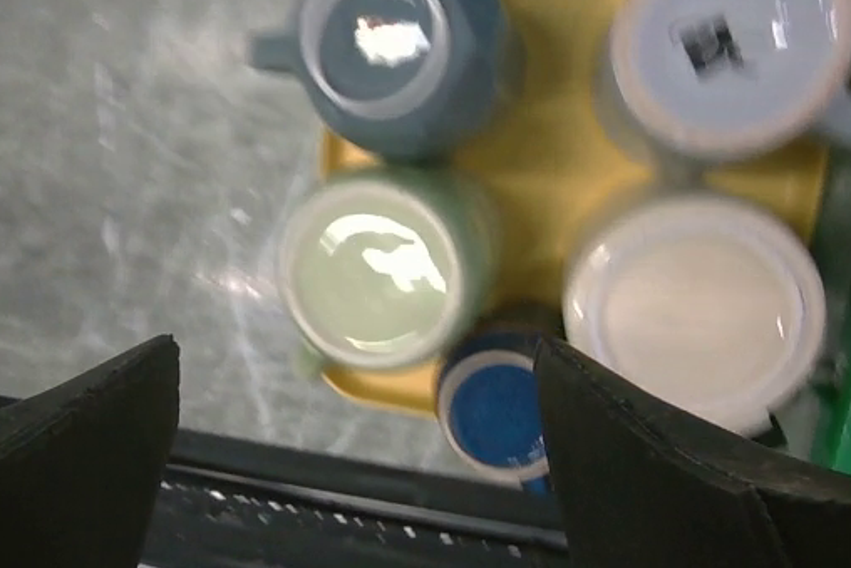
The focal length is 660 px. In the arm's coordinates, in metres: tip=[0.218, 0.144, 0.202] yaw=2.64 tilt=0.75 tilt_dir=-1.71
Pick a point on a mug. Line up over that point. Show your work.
Mug: pixel (402, 46)
Spot straight below the gripper: (452, 277)
Gap right in the picture: about -0.012 m
Gap up in the picture: about 0.078 m
Picture right, in the arm's axes = (cos(yaw), sin(yaw)) = (cos(2.64), sin(2.64)) = (-0.877, 0.481)
Picture up, in the arm's axes = (-sin(yaw), cos(yaw)) = (-0.481, -0.877)
Move = gap right * picture right + gap up * picture up = -0.012 * (-0.877, 0.481) + 0.078 * (-0.481, -0.877) = (-0.027, -0.074) m
Target = tip + move = (0.218, 0.144) + (-0.027, -0.074) = (0.191, 0.070) m
Length of the move = sqrt((-0.027)^2 + (-0.074)^2) = 0.079 m
Lined up before moving (within 0.02 m)? 0.079 >= 0.02, so no
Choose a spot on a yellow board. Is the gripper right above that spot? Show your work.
Yellow board: pixel (546, 163)
Spot straight below the gripper: (452, 277)
Gap right in the picture: about 0.024 m
Gap up in the picture: about 0.039 m
Picture right, in the arm's axes = (cos(yaw), sin(yaw)) = (cos(2.64), sin(2.64)) = (-0.877, 0.481)
Picture up, in the arm's axes = (-sin(yaw), cos(yaw)) = (-0.481, -0.877)
Move = gap right * picture right + gap up * picture up = 0.024 * (-0.877, 0.481) + 0.039 * (-0.481, -0.877) = (-0.040, -0.023) m
Target = tip + move = (0.218, 0.144) + (-0.040, -0.023) = (0.178, 0.121) m
Length of the move = sqrt((-0.040)^2 + (-0.023)^2) = 0.046 m
Lined up (within 0.02 m)? 0.046 >= 0.02, so no
